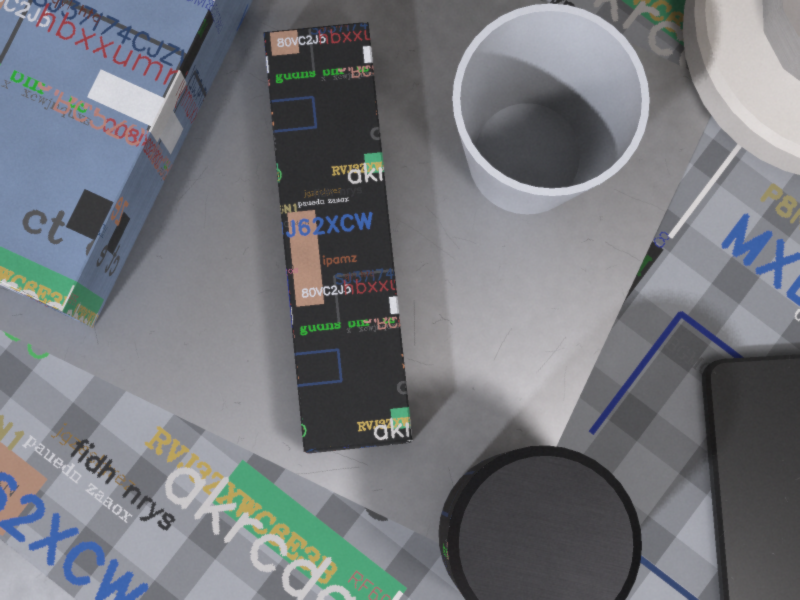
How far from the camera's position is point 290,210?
65.8 centimetres

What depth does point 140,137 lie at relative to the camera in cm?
63.3

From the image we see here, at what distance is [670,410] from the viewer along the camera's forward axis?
27.15 inches

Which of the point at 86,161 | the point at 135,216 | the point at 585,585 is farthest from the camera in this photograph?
the point at 135,216

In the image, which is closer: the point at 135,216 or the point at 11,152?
the point at 11,152

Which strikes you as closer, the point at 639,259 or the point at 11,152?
the point at 11,152

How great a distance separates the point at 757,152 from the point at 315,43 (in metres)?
0.208

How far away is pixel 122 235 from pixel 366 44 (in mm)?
137

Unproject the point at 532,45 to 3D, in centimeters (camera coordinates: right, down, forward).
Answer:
(5.6, -10.7, 63.4)

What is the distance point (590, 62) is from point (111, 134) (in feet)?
0.666

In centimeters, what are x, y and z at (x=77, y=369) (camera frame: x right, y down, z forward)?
(-14.7, 3.2, 68.9)

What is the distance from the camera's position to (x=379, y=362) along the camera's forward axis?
65.0 cm

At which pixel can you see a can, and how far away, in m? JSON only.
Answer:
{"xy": [540, 529], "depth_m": 0.571}

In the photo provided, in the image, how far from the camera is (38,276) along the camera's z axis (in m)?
0.625

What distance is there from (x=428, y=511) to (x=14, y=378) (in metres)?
0.198

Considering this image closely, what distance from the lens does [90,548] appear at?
26.76 inches

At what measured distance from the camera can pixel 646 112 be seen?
0.597 m

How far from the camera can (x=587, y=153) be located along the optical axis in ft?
2.239
